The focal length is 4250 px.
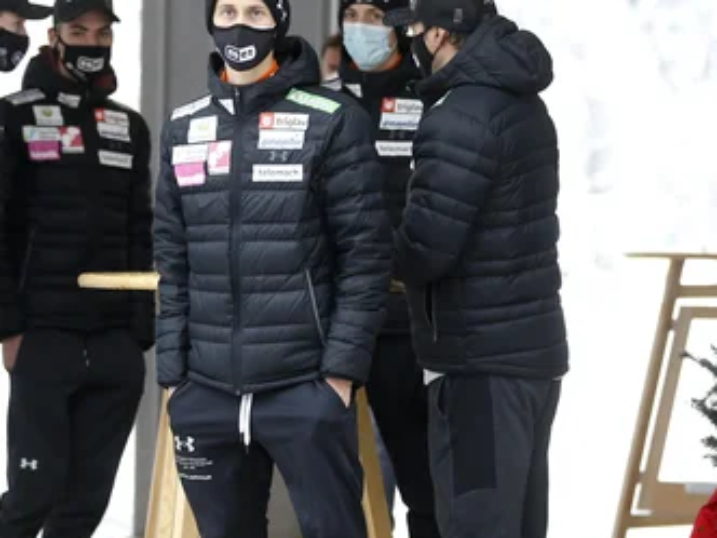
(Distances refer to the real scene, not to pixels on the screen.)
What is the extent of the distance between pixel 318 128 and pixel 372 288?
1.09ft

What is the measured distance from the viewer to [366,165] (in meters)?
8.38

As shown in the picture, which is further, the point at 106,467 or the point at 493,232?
the point at 106,467

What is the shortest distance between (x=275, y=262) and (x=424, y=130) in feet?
1.86

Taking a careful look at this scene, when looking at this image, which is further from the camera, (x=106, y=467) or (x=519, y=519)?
(x=106, y=467)

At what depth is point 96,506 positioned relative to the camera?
1073cm

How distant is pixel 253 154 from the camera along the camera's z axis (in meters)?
8.37

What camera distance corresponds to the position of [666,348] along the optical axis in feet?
50.3

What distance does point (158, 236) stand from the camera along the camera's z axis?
8.71m

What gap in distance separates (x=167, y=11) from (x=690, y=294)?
2134 mm

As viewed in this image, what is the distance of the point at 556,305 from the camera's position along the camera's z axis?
888 cm

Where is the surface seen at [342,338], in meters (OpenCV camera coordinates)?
(-0.03, 0.13, 8.28)

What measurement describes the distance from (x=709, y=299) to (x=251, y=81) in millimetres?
7446

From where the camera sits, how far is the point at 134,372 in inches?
422

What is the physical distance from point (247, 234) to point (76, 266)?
2165 millimetres

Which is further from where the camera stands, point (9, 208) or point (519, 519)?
point (9, 208)

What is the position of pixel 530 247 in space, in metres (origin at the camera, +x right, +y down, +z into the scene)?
(0.35, -0.04, 8.75)

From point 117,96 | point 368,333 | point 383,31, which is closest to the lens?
point 368,333

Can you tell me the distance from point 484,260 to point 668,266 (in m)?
6.84

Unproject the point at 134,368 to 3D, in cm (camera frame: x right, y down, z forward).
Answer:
(-56, 25, 1073)

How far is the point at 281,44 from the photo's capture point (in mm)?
8579

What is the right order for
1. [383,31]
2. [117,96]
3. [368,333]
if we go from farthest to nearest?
[117,96], [383,31], [368,333]

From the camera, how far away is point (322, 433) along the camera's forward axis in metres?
8.34
